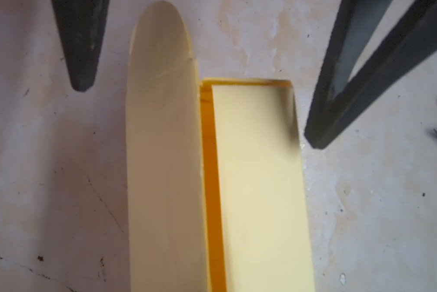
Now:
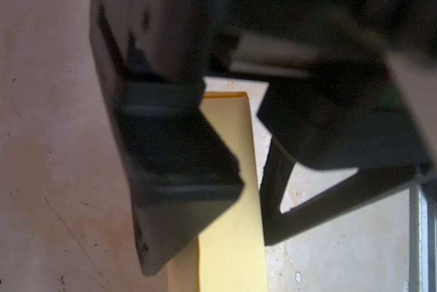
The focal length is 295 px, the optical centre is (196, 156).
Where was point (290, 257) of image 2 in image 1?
[335, 257]
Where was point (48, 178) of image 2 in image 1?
[91, 159]
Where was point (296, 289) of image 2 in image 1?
[340, 291]
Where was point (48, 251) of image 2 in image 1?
[89, 232]
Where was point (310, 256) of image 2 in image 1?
[356, 258]
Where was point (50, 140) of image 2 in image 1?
[95, 121]
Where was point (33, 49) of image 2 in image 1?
hidden
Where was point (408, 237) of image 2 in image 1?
out of view
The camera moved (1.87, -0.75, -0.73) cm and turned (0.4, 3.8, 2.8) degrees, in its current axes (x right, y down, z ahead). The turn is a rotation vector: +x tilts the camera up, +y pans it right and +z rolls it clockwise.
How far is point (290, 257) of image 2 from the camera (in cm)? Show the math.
In image 1: (335, 257)
Lens distortion: small, but non-square pixels can throw off triangulation
Estimated depth ~ 24.2 cm
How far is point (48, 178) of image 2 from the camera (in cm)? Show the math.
In image 1: (91, 159)
Lens distortion: small
With the camera's turn undone = (91, 159) rotated by (-0.4, -3.8, -2.8) degrees = (69, 167)
Disparity in x = 69 - 48 = 21 px
Pixels from centre = 69 - 196 = -127 px
Depth = (focal length * move right - pixels from centre * move ahead) / disparity = (295 * 1.87 - (-127) * (-0.73)) / 21 = (551.65 - 92.71) / 21 = 458.94 / 21 = 21.9 cm
